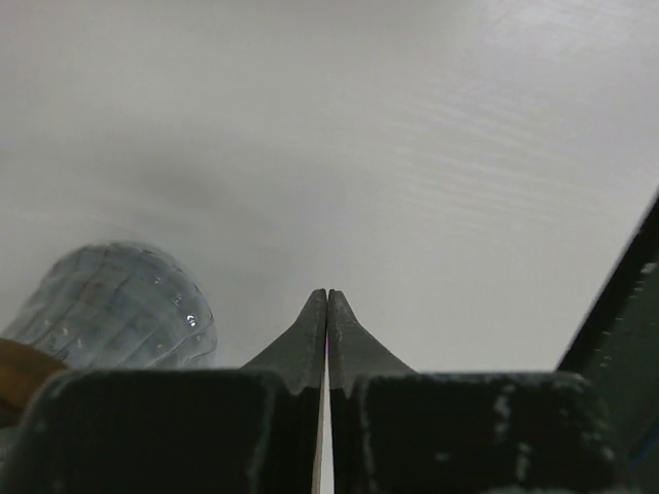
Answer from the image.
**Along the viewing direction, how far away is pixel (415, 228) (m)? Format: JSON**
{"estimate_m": 0.216}

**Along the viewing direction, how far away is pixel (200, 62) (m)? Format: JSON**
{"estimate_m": 0.197}

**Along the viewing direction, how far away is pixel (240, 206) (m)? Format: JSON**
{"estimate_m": 0.222}

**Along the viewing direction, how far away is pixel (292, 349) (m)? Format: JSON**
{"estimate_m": 0.090}

